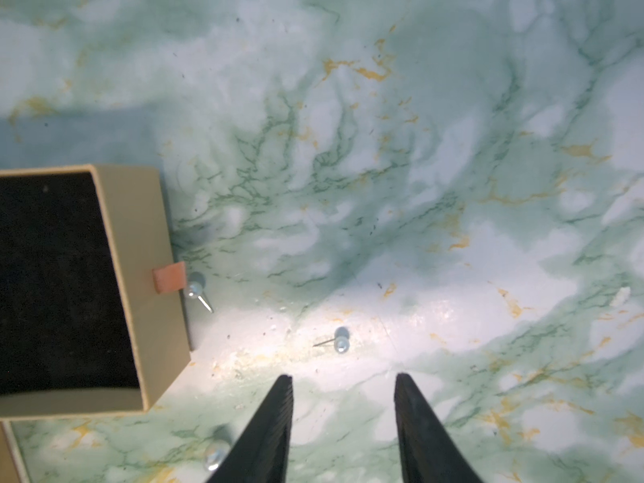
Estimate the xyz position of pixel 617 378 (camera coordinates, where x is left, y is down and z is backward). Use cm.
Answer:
(-15.1, 6.5, -13.0)

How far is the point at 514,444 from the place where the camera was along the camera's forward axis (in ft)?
0.457

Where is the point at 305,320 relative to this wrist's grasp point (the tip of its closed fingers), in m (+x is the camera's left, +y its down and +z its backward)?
(0.013, -0.013, -0.037)

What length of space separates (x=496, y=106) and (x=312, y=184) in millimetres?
84

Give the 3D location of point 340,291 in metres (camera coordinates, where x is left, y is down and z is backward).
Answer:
(-0.010, 0.022, -0.129)

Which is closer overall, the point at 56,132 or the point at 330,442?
the point at 56,132

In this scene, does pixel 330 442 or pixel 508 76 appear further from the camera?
pixel 330 442

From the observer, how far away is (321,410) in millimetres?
141

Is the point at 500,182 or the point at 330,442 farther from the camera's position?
the point at 330,442

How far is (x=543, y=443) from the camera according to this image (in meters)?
0.138

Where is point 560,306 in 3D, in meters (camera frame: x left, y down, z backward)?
(-0.115, 0.029, -0.124)

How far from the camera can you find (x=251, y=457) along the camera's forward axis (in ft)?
0.203

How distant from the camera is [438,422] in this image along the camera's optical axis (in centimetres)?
7.1

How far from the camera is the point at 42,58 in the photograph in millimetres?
118

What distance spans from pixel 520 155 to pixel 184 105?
5.78 inches

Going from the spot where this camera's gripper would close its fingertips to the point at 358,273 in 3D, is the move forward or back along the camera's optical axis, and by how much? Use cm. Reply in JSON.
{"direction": "forward", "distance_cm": 3.1}

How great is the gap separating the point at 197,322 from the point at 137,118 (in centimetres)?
9.0

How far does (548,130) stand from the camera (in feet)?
0.363

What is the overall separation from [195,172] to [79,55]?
62mm

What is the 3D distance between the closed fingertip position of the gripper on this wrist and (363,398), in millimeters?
53

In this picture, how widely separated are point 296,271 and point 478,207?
0.088m

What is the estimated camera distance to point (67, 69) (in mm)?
118

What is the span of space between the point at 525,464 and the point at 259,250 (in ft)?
0.579

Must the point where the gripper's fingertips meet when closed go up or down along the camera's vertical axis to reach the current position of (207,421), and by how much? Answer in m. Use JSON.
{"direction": "down", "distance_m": 0.039}

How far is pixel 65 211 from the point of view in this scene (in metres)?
0.109
